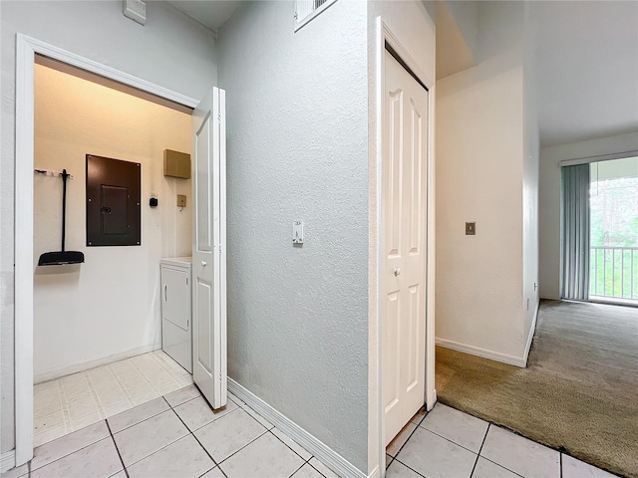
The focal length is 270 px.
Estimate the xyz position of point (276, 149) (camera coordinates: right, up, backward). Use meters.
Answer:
(-0.24, 0.51, -1.52)

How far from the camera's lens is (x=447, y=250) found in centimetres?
254

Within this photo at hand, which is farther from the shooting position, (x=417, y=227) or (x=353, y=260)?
(x=417, y=227)

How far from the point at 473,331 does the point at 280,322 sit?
1.87m

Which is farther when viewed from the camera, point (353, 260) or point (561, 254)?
point (561, 254)

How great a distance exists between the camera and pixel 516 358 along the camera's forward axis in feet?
7.13

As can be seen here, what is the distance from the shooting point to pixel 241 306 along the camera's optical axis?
5.80ft

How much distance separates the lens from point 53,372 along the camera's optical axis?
2.03m

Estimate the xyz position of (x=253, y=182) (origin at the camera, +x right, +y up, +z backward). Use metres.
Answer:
(-0.41, 0.35, -1.67)

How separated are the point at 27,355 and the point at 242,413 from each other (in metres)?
1.12

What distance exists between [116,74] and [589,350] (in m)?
4.34

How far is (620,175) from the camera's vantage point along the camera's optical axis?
4.30 meters

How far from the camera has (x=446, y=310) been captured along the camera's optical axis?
2.55m

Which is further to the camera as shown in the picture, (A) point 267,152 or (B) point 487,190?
(B) point 487,190

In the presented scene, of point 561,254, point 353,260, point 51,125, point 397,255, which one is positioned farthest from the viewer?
point 561,254

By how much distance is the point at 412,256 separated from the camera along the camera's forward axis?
151cm

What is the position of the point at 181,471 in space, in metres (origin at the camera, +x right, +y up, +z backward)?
(-0.63, -1.07, -1.22)

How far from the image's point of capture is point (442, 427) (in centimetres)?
150

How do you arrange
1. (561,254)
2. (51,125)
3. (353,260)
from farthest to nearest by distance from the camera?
(561,254)
(51,125)
(353,260)

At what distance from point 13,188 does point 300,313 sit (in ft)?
4.86

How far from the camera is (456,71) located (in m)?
2.43

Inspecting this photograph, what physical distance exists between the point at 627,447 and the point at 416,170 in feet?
5.71

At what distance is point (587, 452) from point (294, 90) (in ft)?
7.62
